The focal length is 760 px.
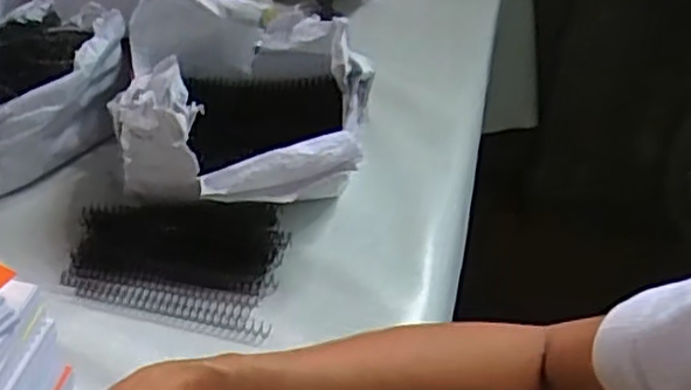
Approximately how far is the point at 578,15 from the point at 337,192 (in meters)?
0.85

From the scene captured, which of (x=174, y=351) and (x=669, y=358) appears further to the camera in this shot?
(x=174, y=351)

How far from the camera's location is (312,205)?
0.64m

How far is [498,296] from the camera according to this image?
1751 mm

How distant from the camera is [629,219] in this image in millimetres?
1687

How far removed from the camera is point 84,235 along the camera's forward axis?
0.59 m

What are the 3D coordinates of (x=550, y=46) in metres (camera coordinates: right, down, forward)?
(0.329, -0.244, 1.400)

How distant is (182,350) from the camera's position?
52.2cm

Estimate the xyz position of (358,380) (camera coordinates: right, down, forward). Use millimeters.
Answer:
(6, 91, 376)

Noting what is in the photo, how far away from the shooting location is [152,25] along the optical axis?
68.1 cm

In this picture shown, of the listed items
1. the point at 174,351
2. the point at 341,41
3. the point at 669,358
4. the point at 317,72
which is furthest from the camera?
the point at 317,72

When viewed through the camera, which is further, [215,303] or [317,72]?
[317,72]

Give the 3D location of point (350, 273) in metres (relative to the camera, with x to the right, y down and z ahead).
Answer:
(0.002, 0.062, 0.609)

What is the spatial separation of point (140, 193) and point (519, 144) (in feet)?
3.50

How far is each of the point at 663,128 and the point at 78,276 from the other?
50.45 inches

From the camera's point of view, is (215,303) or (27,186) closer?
(215,303)

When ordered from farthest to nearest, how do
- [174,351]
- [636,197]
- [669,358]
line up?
[636,197]
[174,351]
[669,358]

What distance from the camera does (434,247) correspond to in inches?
25.34

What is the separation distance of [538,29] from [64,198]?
3.114ft

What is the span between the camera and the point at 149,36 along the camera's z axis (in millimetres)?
687

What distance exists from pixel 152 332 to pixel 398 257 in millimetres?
212

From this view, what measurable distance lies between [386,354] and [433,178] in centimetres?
33.5

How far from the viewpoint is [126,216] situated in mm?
603
